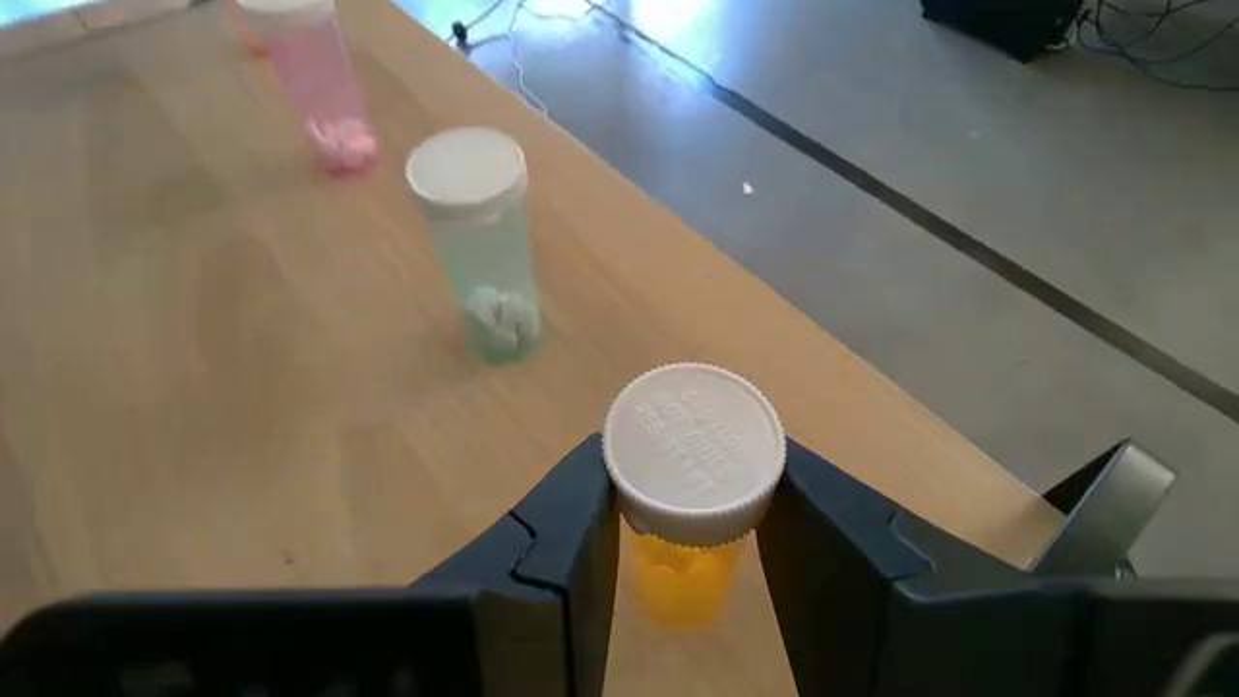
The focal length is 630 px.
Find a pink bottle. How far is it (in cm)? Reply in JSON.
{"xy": [312, 76], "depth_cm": 20.1}
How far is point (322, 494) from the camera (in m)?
0.158
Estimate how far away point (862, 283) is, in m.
1.524
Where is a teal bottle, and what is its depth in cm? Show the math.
Pixel: (479, 239)
Edges: (439, 260), (528, 226)
Span in the image = √((528 − 439)² + (260 − 226)²) = 95 px
Actual span ≈ 2.3 cm
Depth = focal length × actual span / span in the image = 630 × 2.3 / 95 = 15.3 cm
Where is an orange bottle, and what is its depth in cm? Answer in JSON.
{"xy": [682, 521], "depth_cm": 8.4}
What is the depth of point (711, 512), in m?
0.083
